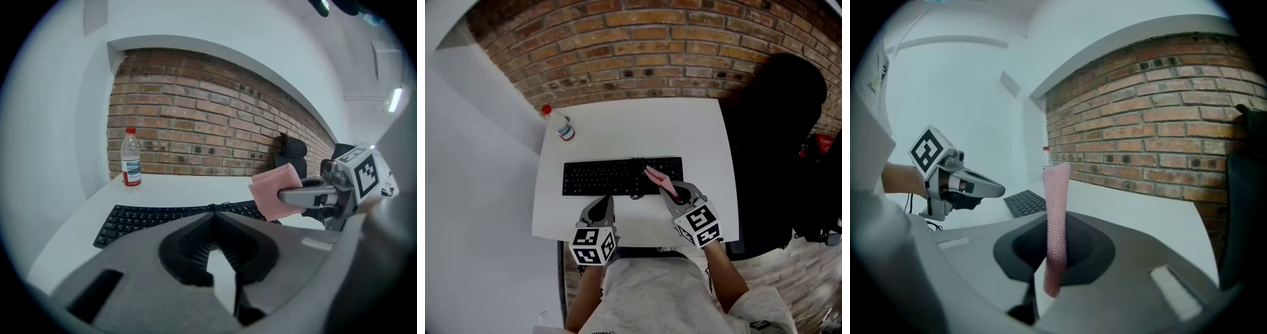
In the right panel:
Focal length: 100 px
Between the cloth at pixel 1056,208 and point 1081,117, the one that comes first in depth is the cloth at pixel 1056,208.
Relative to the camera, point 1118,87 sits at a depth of 35.0cm.
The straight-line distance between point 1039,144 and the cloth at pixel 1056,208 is 75.5cm.
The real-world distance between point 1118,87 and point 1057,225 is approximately 56.5cm.
